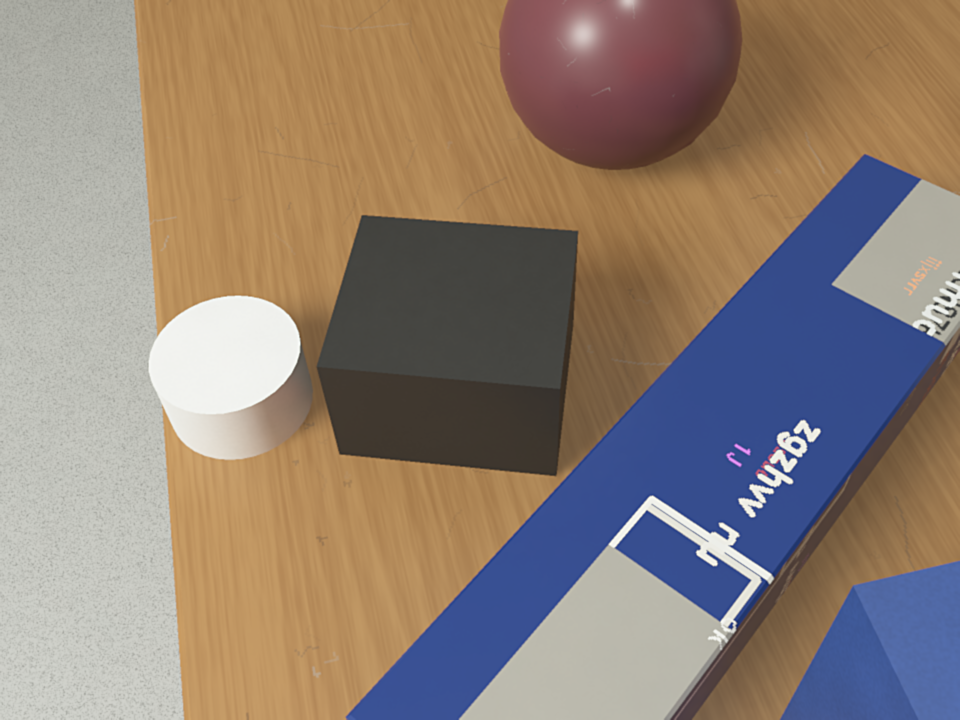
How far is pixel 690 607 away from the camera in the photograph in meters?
0.209

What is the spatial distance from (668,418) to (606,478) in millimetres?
22

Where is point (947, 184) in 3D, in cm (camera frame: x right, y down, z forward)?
(14.7, -5.5, 33.0)

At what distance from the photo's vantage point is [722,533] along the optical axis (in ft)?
0.718

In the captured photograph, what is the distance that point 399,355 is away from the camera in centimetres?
24.7

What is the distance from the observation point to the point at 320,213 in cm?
33.2

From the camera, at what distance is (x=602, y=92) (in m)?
0.290

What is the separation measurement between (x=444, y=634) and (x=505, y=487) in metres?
0.065

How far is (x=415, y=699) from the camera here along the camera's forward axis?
0.654ft

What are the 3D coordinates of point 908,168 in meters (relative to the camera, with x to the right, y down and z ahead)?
(0.137, -0.061, 0.335)

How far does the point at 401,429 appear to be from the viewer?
261mm

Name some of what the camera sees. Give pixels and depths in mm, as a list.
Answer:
- cylinder (232, 377): 266 mm

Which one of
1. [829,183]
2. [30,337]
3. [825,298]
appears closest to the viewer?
[825,298]

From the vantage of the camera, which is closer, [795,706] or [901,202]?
[795,706]

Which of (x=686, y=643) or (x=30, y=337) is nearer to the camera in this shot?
(x=686, y=643)

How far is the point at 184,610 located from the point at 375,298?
0.288 feet

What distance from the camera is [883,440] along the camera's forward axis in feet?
0.810

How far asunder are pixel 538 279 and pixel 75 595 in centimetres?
85.8
